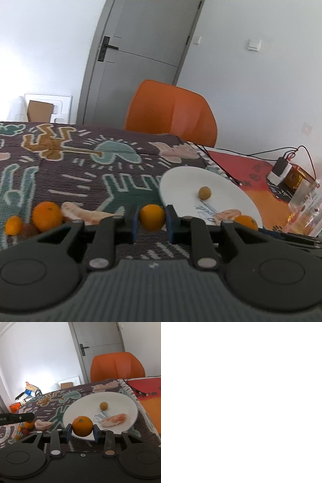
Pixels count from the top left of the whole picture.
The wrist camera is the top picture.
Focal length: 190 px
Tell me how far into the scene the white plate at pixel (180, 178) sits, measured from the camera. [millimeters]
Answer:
352 millimeters
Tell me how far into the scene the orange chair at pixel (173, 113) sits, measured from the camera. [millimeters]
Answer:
866 millimeters
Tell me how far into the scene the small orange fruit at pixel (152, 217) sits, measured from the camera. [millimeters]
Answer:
130 millimeters
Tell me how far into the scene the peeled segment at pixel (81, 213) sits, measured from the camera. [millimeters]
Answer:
221 millimeters
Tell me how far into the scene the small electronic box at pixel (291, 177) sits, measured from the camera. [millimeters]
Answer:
628 millimeters
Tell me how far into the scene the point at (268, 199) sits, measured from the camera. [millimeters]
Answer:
481 millimeters
